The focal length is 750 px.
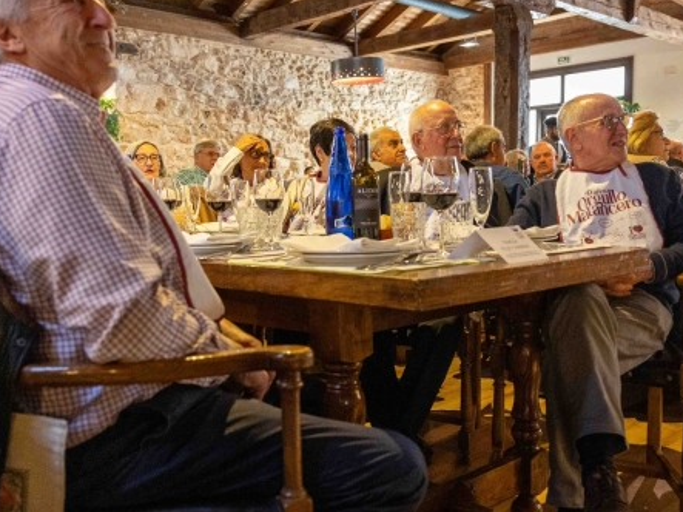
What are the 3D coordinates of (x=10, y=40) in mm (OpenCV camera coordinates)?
(-486, -315, 1137)

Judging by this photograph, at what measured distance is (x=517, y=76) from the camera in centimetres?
642

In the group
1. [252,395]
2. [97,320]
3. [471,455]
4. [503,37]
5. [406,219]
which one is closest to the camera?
[97,320]

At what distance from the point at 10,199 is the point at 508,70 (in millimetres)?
5959

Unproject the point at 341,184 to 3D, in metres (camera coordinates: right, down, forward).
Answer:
(0.00, -0.19, 2.01)

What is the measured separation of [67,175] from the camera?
3.22 ft

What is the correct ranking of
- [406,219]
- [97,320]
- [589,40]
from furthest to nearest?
1. [589,40]
2. [406,219]
3. [97,320]

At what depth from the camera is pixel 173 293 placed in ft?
3.56

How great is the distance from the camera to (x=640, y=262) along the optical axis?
66.2 inches

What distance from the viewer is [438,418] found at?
8.73 feet

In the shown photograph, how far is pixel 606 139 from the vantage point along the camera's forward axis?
2.23 metres

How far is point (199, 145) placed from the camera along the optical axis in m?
5.57

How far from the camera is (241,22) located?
8.79 m

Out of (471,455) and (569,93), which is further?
(569,93)

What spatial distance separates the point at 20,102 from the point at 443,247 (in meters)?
0.88

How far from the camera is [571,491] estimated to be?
1.68m

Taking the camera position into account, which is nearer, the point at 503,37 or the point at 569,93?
the point at 503,37

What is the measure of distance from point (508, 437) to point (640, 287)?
0.86 m

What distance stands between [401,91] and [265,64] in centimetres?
242

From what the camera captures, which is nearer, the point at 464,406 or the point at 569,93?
the point at 464,406

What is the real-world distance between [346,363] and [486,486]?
864 mm

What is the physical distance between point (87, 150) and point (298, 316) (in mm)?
569

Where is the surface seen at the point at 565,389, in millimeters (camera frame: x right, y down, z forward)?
(521, 311, 1723)
